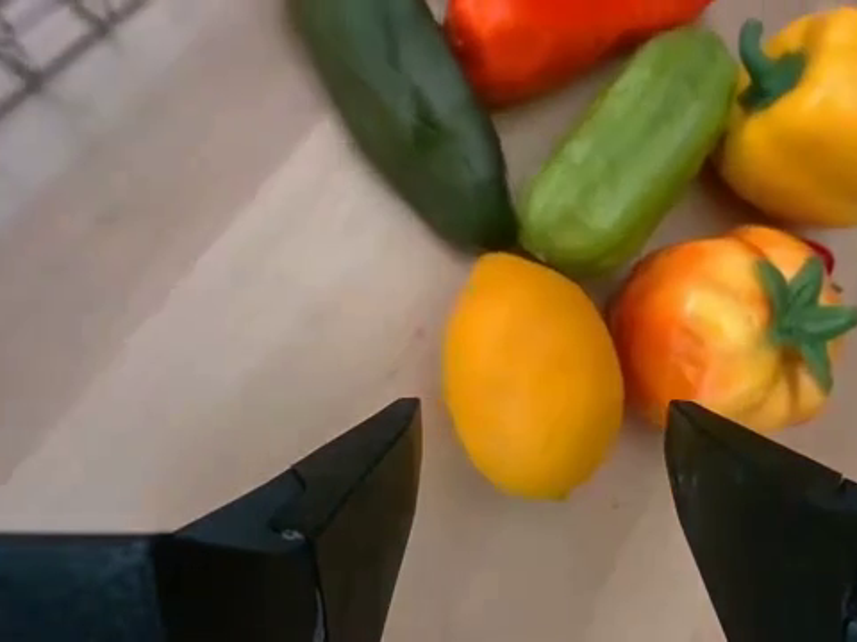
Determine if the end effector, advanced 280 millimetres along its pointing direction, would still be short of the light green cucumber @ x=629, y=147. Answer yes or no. No
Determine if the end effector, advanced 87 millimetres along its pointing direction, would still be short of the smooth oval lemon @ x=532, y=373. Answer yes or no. No
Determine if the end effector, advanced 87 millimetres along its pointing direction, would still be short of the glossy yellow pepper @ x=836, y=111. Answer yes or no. Yes
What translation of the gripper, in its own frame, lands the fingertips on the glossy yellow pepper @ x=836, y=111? 125 millimetres right, 58 millimetres up and 133 millimetres forward
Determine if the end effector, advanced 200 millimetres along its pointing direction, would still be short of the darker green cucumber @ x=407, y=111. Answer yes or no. No
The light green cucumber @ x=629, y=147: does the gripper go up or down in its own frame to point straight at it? Up
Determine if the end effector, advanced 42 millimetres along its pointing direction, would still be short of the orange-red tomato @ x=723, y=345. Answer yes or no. Yes
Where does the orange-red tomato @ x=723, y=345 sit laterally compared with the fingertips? 72 millimetres right
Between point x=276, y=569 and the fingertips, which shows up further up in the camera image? The fingertips
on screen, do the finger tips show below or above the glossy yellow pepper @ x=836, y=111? Below
